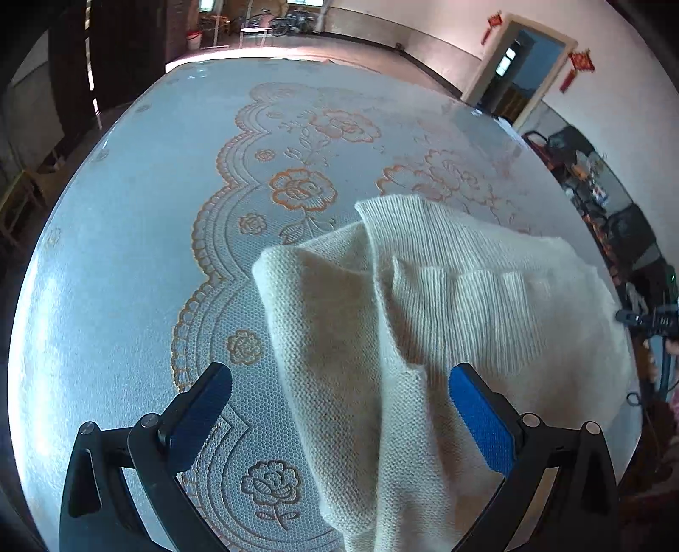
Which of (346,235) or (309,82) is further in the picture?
(309,82)

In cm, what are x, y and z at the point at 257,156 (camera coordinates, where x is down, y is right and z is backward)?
(-13.0, -8.1, -22.6)

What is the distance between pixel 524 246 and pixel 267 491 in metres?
0.305

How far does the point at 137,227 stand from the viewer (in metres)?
0.162

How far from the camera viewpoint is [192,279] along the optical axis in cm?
15.6

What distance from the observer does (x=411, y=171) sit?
0.896 ft

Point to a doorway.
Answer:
(517, 72)

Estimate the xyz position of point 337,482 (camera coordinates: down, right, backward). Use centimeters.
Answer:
(9.7, -0.1, -10.4)

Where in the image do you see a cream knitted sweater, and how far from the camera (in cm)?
(445, 322), 14.7 cm

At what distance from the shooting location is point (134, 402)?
111 millimetres

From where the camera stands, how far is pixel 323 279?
0.150 m

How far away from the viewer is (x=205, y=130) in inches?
9.16

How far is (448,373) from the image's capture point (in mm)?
132

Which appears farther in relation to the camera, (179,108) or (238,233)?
(179,108)

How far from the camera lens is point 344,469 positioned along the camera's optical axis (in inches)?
4.25

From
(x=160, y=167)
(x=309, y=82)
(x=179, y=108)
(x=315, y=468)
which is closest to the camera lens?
(x=315, y=468)

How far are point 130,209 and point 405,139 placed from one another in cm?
34.1

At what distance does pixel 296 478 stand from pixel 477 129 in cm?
66.6

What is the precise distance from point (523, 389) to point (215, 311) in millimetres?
210

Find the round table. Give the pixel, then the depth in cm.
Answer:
(127, 254), 15.0 cm
